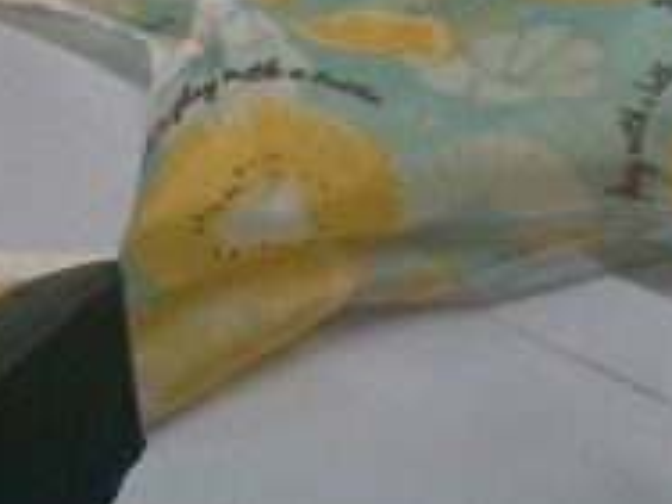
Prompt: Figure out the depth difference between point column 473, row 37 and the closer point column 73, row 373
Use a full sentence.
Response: In this image, point column 473, row 37 is behind point column 73, row 373 by roughly 98 mm.

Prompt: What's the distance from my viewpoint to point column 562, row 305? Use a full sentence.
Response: The camera is separated from point column 562, row 305 by 154 mm.

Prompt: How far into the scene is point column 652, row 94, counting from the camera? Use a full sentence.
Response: The estimated depth of point column 652, row 94 from the camera is 150 mm.

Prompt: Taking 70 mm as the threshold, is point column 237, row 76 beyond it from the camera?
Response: yep

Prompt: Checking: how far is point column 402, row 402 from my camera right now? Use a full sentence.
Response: Along the camera's viewing axis, point column 402, row 402 is 151 mm out.

